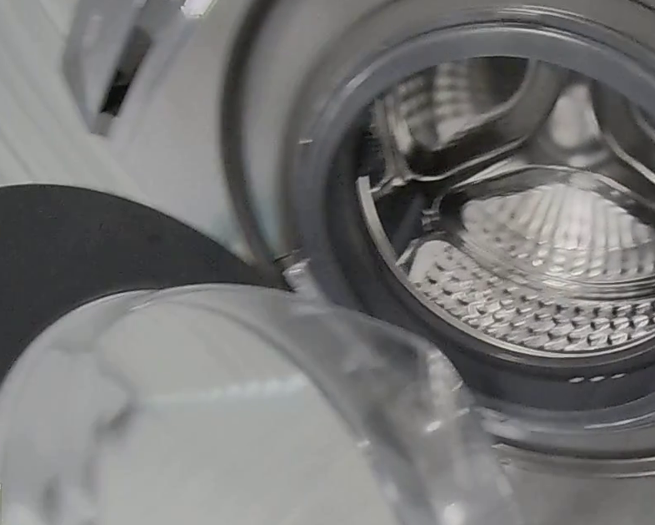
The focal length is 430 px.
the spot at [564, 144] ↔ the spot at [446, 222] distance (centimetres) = 21.0
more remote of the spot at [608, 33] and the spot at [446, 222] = spot at [446, 222]
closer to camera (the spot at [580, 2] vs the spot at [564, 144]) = spot at [580, 2]
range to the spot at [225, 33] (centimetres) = 28.3
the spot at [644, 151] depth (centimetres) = 40.2
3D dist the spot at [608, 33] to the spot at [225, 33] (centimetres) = 22.7
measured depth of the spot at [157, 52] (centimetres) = 32.7
